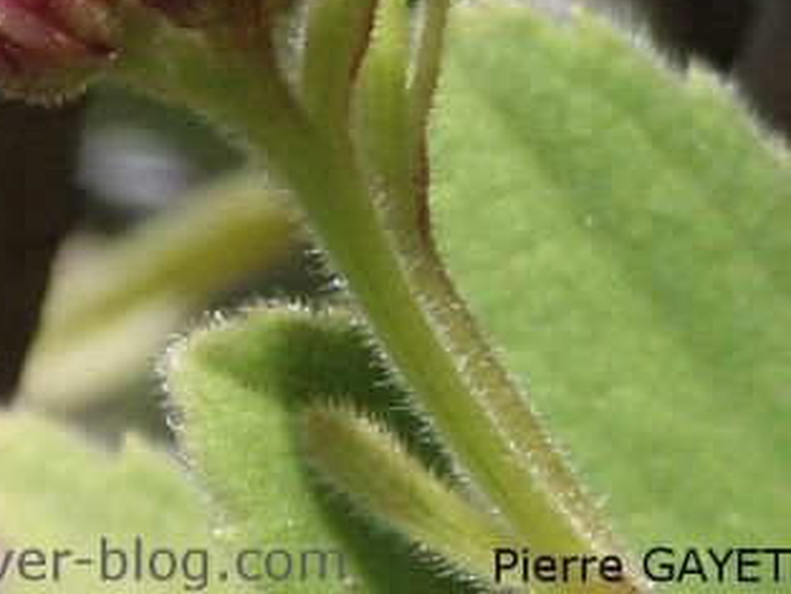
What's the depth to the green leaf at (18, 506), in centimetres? about 13.0 cm
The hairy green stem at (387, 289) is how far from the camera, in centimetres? about 10.4 cm
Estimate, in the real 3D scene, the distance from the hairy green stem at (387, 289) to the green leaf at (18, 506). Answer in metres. about 0.030 m
